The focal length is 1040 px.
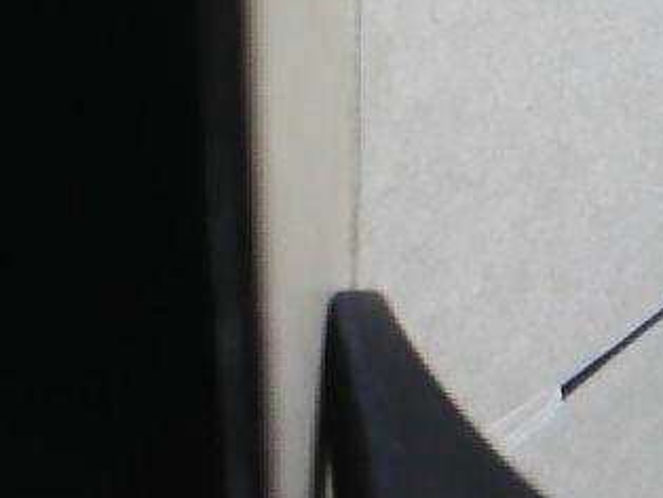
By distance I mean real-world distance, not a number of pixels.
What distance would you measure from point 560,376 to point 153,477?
16.0cm

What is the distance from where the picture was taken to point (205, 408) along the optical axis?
3.67 inches

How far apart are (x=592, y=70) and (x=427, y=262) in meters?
0.05

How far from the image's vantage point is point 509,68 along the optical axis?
17.3 cm

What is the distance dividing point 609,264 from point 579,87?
1.96 inches

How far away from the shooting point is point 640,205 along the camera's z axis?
0.23 metres

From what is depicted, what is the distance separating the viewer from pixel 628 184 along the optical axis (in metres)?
0.22

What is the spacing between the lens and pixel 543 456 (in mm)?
238

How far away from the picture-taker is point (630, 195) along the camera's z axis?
0.22 meters

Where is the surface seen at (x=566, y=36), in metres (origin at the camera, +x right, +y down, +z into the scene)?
(0.041, -0.037, 0.182)

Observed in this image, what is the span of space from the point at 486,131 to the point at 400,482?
4.05 inches

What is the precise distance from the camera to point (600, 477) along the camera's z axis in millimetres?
264

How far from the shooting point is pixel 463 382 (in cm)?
20.2

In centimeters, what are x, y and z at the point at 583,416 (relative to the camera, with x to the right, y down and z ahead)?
(5.6, 3.7, 24.5)

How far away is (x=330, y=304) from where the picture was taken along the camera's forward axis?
0.11m

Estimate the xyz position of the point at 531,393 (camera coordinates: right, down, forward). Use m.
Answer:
(0.041, 0.029, 0.223)
